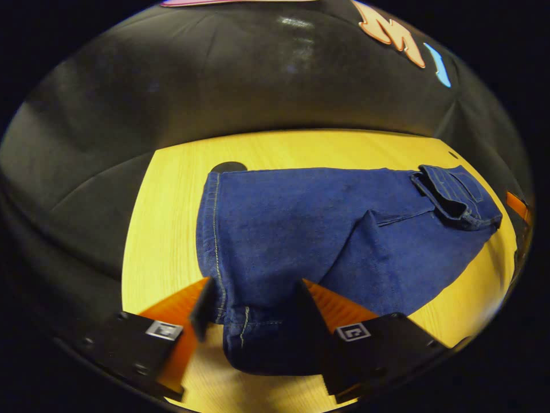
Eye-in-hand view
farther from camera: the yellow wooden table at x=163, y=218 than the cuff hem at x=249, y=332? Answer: yes
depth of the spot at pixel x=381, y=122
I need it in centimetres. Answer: roughly 40 centimeters
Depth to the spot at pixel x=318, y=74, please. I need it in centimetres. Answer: roughly 26 centimeters
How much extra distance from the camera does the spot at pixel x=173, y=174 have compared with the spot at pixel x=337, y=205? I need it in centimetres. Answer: roughly 4 centimeters
